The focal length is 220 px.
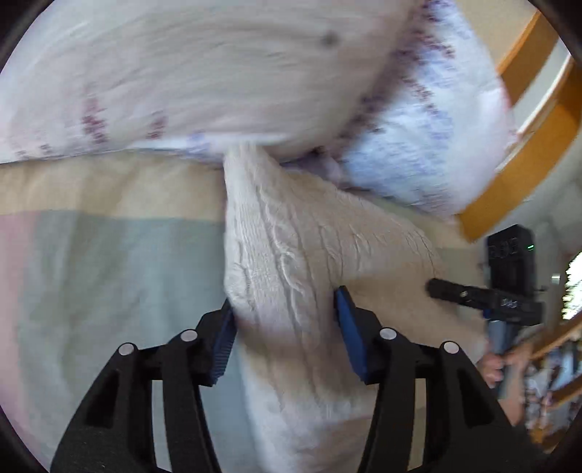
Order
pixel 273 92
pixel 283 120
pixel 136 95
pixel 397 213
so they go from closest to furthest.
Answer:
pixel 136 95 < pixel 273 92 < pixel 283 120 < pixel 397 213

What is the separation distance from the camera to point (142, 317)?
0.345ft

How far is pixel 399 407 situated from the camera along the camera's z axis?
0.042m

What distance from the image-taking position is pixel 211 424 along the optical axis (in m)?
0.090

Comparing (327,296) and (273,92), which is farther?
(273,92)

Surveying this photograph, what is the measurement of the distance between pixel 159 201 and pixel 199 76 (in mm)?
94

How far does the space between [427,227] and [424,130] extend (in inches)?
8.13

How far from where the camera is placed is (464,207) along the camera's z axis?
1.162 ft

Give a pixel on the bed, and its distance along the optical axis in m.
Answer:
(109, 277), 0.104 m

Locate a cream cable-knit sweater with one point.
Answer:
[291,262]

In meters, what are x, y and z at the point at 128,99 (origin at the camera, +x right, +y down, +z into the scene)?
(-0.107, -0.095, 0.097)

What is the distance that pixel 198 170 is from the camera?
6.94 inches

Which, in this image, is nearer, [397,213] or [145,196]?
[145,196]

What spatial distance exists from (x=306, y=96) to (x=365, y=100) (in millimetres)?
117

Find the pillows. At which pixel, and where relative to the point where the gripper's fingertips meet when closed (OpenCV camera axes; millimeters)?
(218,66), offset (-45, -146, -26)

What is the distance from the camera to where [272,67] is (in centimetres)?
11.8

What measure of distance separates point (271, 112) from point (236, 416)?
211mm

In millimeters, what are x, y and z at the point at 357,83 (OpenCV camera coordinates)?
(61, -144, 159)

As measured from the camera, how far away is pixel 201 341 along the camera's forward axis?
0.073 m

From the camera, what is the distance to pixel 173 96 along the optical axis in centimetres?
11.2
